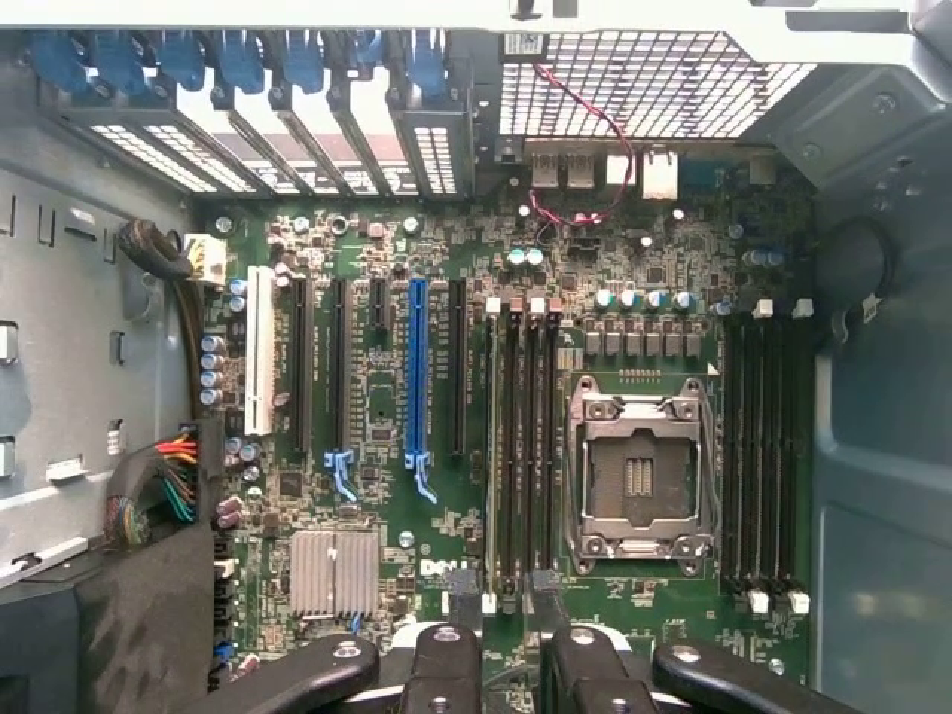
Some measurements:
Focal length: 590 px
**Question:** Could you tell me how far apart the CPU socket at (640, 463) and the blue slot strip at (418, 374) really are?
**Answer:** Approximately 125 millimetres.

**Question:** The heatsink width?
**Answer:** Approximately 45 millimetres.

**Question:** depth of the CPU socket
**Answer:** Approximately 306 millimetres.

